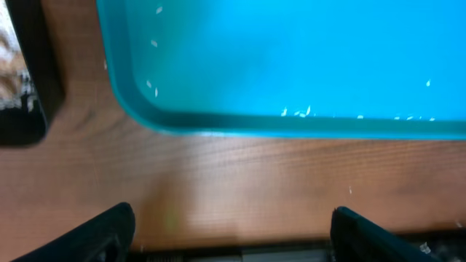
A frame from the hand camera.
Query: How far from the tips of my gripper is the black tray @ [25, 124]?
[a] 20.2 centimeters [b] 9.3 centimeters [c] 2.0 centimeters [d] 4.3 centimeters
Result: a
